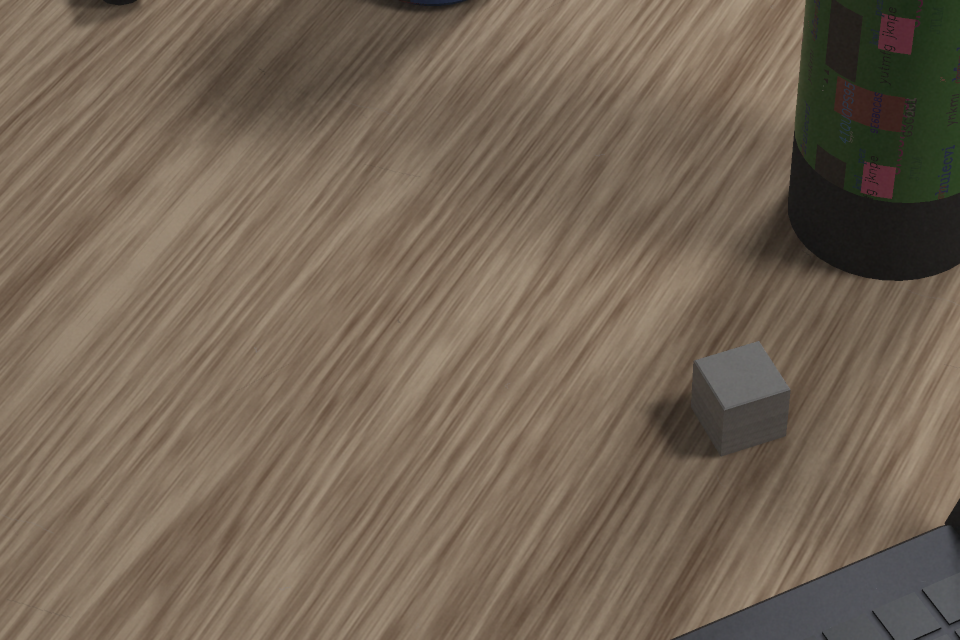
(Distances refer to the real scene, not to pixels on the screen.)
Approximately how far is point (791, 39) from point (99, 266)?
302mm

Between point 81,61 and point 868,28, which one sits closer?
point 868,28

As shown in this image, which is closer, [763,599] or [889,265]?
[763,599]

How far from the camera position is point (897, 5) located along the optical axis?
82.9 centimetres

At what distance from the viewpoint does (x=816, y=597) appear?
80.4 cm

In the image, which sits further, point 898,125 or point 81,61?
point 81,61

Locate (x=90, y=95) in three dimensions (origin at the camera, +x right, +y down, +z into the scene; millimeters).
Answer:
(-159, -92, 1006)

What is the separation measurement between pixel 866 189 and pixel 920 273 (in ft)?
0.155

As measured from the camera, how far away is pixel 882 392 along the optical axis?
34.72 inches

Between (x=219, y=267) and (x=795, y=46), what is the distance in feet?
0.855

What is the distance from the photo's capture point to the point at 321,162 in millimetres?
974

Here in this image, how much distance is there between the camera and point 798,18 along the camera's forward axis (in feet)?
3.377

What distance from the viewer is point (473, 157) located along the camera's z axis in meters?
0.974

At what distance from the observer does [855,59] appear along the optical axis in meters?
0.854

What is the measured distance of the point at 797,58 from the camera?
3.318 ft

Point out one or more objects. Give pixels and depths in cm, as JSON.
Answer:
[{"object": "cube", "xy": [740, 398], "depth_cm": 84.7}]

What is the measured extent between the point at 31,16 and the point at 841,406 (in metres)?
0.392

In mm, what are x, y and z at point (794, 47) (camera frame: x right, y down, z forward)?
(130, -112, 1016)
